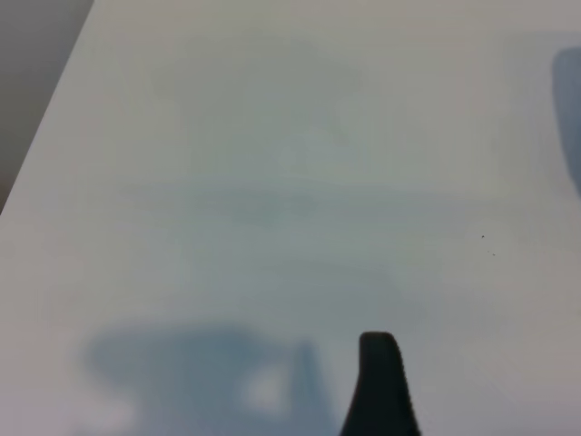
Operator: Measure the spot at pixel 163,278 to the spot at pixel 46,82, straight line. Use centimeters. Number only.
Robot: 37.8
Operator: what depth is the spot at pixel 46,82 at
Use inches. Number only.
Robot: 20.9
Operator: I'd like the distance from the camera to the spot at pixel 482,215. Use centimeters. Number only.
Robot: 29.7
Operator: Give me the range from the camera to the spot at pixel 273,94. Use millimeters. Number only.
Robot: 351
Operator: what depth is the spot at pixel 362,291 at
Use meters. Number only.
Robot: 0.268
